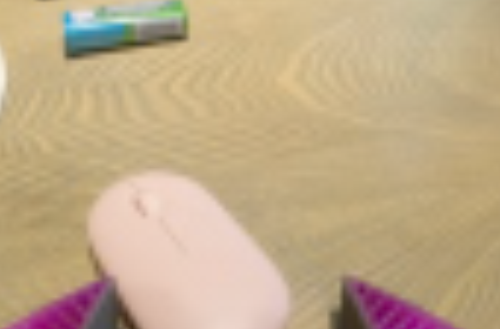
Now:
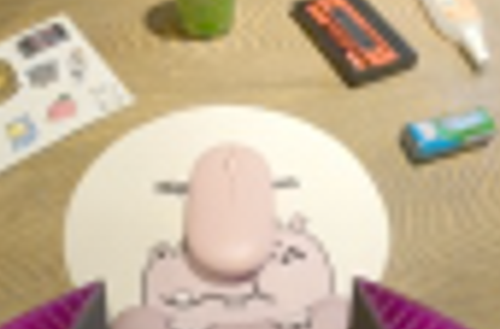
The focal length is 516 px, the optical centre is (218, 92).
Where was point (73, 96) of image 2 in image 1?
out of view
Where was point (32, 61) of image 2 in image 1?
out of view
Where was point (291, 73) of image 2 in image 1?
out of view
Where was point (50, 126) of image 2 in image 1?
out of view
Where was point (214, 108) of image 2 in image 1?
out of view
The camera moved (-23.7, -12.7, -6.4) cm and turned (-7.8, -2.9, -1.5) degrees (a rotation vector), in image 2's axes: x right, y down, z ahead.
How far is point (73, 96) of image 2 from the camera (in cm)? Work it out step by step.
Same point in image 1: out of view, so can't triangulate
Depth by eye ≈ 44.1 cm
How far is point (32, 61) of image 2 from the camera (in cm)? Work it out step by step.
Same point in image 1: out of view, so can't triangulate
Depth by eye ≈ 47.3 cm
